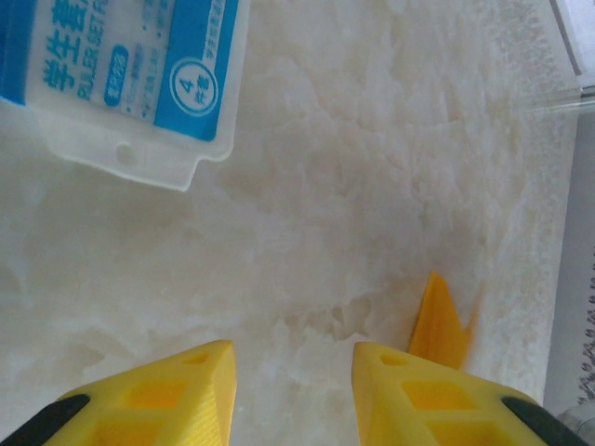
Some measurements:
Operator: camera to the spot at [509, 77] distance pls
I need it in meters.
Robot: 0.389
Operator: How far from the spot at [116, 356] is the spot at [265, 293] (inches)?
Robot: 2.7
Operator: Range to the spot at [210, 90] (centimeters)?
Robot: 14.3
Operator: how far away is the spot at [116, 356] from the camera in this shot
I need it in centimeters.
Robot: 12.9
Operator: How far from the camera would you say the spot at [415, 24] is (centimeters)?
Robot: 25.2
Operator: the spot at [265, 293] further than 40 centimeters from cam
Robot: nope
